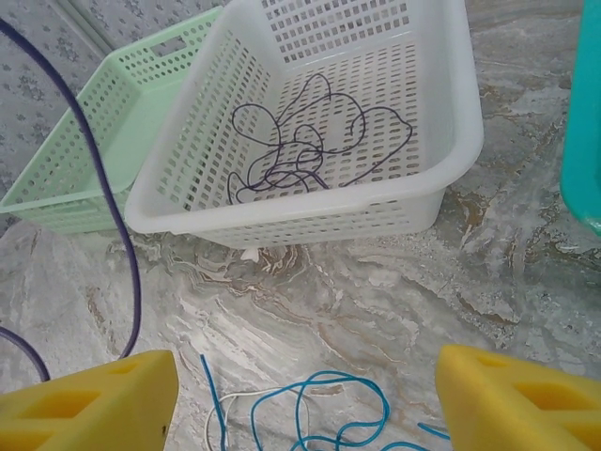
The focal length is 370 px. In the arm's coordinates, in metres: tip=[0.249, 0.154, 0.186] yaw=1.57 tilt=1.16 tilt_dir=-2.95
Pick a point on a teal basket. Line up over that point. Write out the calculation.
Teal basket: at (580, 173)
Where the gripper would land: (425, 448)
Gap right in the picture ≈ 0.103 m
Gap up in the picture ≈ 0.082 m
Picture right, in the arm's axes = (cos(yaw), sin(yaw)) = (cos(1.57), sin(1.57)) = (0.001, 1.000)
Picture up, in the arm's axes = (-sin(yaw), cos(yaw)) = (-1.000, 0.001)
Move = gap right × picture right + gap up × picture up = 0.103 × (0.001, 1.000) + 0.082 × (-1.000, 0.001) = (-0.082, 0.103) m
Goal = tip + move = (0.249, 0.154) + (-0.082, 0.103) = (0.167, 0.257) m
Length of the move = √((-0.082)² + 0.103²) = 0.132 m
Already lined up (within 0.02 m)? 0.132 ≥ 0.02, so no
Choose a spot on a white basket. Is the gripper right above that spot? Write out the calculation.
White basket: at (399, 55)
Where the gripper would land: (425, 448)
Gap right in the picture ≈ 0.059 m (as if seen from straight overhead; perspective puts the point's pixel left of the landing spot)
Gap up in the picture ≈ 0.379 m
Picture right, in the arm's axes = (cos(yaw), sin(yaw)) = (cos(1.57), sin(1.57)) = (0.001, 1.000)
Picture up, in the arm's axes = (-sin(yaw), cos(yaw)) = (-1.000, 0.001)
Move = gap right × picture right + gap up × picture up = 0.059 × (0.001, 1.000) + 0.379 × (-1.000, 0.001) = (-0.379, 0.059) m
Goal = tip + move = (0.249, 0.154) + (-0.379, 0.059) = (-0.130, 0.213) m
Length of the move = √((-0.379)² + 0.059²) = 0.384 m
Lined up (within 0.02 m)? 0.384 ≥ 0.02, so no
